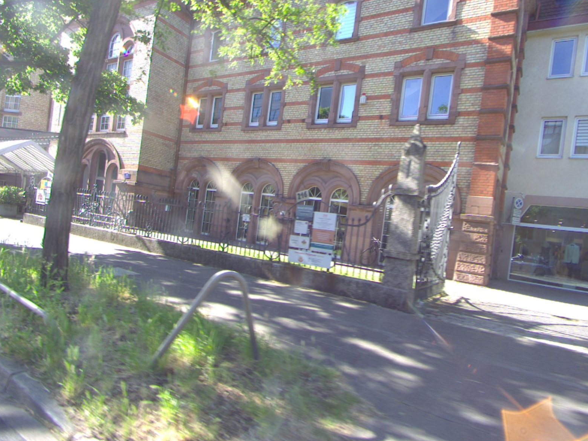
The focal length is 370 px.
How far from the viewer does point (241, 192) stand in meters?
17.0

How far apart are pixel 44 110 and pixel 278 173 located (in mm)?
20980

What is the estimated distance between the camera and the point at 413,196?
6191mm

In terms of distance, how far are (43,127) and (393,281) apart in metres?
29.2

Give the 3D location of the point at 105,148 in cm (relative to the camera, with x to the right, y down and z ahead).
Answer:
(-944, -347, 1931)

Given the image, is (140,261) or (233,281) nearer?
(233,281)

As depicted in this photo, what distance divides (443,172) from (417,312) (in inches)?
267

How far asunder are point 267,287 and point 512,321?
4.49 meters

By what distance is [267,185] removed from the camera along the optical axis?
1619 centimetres

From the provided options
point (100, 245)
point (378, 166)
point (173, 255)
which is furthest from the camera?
point (378, 166)

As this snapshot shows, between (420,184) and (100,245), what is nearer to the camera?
(420,184)

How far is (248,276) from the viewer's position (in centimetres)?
816

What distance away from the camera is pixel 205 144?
1805cm

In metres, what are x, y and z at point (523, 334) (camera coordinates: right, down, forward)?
(3.54, 1.69, 5.50)

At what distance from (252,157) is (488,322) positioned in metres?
12.3

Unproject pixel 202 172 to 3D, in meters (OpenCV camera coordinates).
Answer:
(-4.43, -2.24, 18.34)

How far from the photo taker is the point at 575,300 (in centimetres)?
1097

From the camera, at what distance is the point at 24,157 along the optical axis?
848 inches

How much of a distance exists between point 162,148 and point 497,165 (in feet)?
48.0

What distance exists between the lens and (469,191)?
11.3 meters

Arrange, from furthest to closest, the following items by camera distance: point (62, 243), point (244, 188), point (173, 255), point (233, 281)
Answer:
point (244, 188) → point (173, 255) → point (233, 281) → point (62, 243)

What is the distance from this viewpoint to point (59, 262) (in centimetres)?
489

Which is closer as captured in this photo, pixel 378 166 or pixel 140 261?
pixel 140 261
